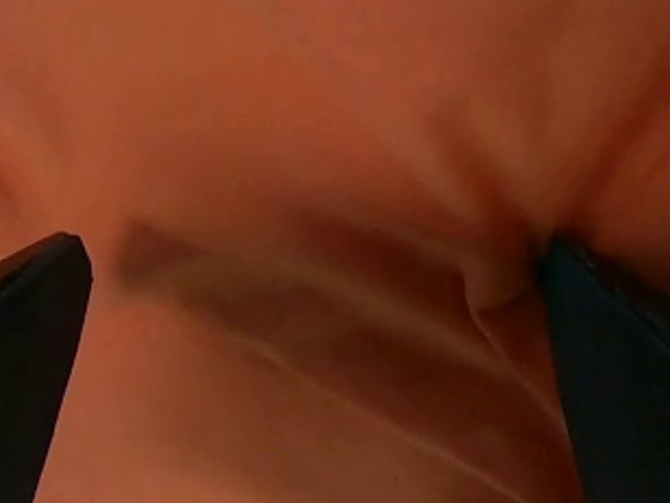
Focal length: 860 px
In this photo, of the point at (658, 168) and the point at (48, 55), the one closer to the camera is the point at (658, 168).
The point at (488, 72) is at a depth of 5 inches.
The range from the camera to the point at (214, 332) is 7 inches.
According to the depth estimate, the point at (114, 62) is 6 inches from the camera.
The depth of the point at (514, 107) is 5 inches.
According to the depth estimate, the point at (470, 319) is 6 inches from the camera.
